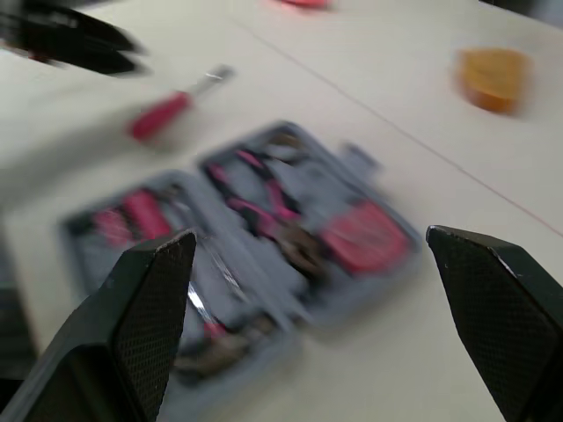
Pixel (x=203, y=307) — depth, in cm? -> 25 cm
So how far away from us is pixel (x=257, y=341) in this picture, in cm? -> 23 cm
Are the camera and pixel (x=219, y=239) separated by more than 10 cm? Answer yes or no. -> yes
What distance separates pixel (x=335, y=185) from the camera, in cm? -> 32 cm
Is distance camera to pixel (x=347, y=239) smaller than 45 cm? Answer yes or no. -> yes
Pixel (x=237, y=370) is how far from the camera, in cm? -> 22 cm
